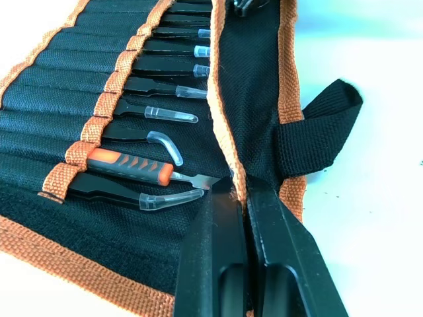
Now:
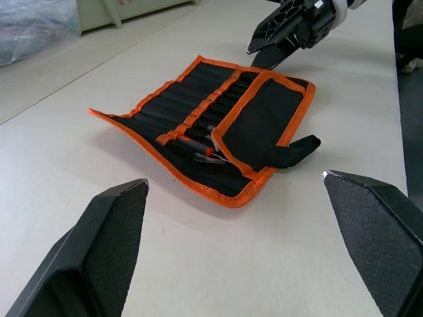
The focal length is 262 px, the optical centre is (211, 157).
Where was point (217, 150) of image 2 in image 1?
[179, 162]
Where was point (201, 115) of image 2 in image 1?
[126, 88]
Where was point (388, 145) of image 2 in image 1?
out of view
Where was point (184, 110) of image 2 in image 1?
[88, 85]
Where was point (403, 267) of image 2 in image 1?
on the gripper
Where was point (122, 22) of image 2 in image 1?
out of view
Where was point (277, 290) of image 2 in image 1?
out of view
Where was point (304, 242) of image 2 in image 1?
out of view
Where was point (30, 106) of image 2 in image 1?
out of view
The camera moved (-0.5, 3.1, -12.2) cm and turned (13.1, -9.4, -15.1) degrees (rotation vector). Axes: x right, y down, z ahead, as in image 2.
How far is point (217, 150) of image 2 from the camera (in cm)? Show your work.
Same point in image 1: (179, 162)
Lens distortion: small
Without the rotation = (179, 162) rotated by (-13.1, 9.4, 15.1) degrees = (213, 219)
Parallax in y = 219 - 150 = 69 px
Pixels from centre = 219 - 157 = 62 px
Depth = (focal length * move down - pixels from centre * move ahead) / parallax = (262 * 3.1 - 62 * (-12.2)) / 69 = (812.2 - (-756.4)) / 69 = 1568.6 / 69 = 22.7 cm
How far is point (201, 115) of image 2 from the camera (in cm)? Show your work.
Same point in image 1: (126, 88)
Lens distortion: small
Without the rotation = (126, 88) rotated by (-13.1, 9.4, 15.1) degrees = (185, 137)
Parallax in y = 137 - 115 = 22 px
Pixels from centre = 137 - 157 = -20 px
Depth = (focal length * move down - pixels from centre * move ahead) / parallax = (262 * 3.1 - (-20) * (-12.2)) / 22 = (812.2 - 244) / 22 = 568.2 / 22 = 25.8 cm
